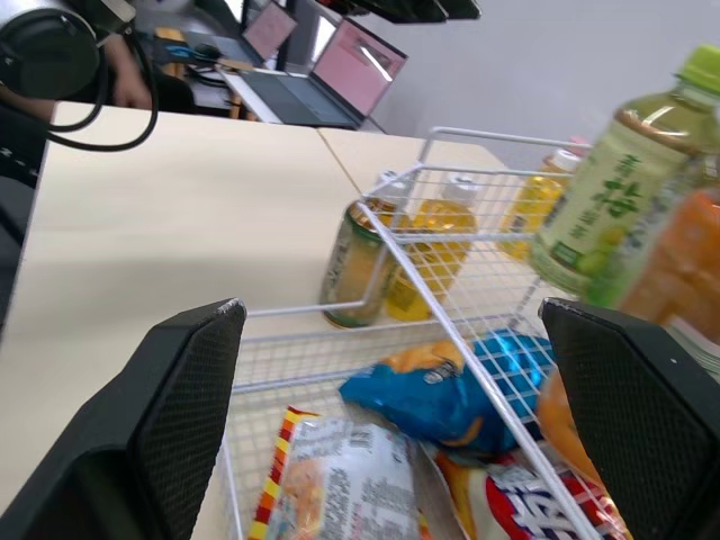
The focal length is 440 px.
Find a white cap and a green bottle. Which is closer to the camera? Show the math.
White cap: pixel (461, 190), depth ≈ 36.6 cm
Green bottle: pixel (658, 132), depth ≈ 22.7 cm
Compare the depths: 22.7 < 36.6
Closer: green bottle
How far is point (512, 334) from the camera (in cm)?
30.2
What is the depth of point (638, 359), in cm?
6.9
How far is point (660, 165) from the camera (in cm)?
22.9
